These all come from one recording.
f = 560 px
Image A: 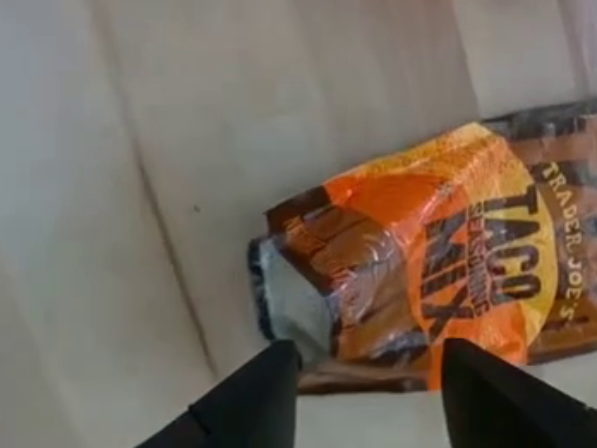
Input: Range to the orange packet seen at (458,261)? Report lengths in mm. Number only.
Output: 150
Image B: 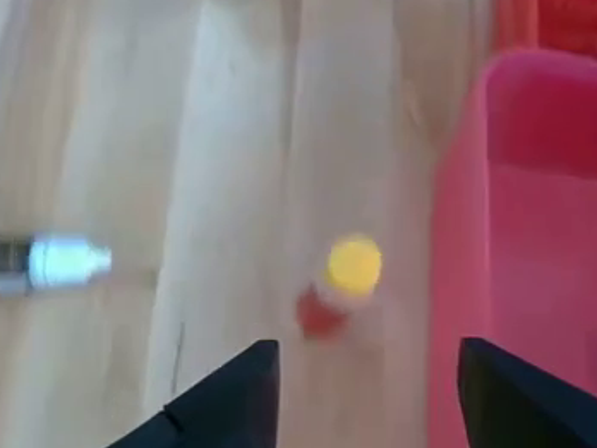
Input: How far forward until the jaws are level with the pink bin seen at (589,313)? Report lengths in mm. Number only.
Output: 123
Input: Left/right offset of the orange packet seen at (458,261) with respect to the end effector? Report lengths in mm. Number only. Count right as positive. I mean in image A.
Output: 24
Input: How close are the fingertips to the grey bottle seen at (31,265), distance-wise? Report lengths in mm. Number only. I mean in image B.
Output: 142
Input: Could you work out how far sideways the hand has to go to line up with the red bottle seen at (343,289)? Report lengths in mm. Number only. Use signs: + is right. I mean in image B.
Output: -6
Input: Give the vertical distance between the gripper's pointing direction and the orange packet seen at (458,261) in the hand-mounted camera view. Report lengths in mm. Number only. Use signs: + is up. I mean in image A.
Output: 6
